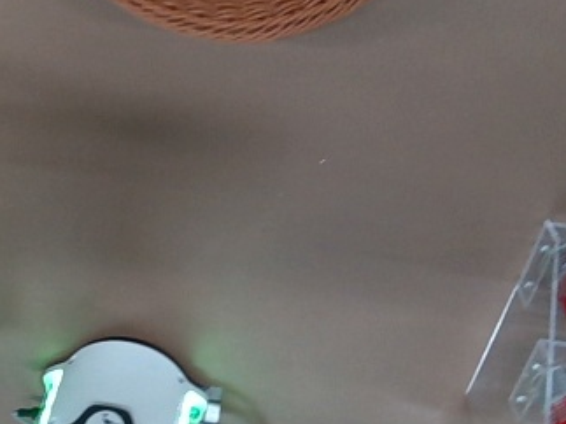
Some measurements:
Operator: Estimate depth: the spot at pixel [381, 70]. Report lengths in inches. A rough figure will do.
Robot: Approximately 22in.
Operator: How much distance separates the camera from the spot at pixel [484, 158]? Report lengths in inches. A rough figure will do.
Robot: Its depth is about 24in.
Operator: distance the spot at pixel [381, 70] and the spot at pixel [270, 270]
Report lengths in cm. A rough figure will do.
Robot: About 22cm apart.
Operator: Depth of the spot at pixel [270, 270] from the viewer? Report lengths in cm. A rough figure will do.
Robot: It's 67cm away.
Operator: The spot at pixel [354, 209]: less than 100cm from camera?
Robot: yes
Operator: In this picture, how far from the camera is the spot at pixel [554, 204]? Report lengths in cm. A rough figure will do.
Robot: Somewhere near 62cm.
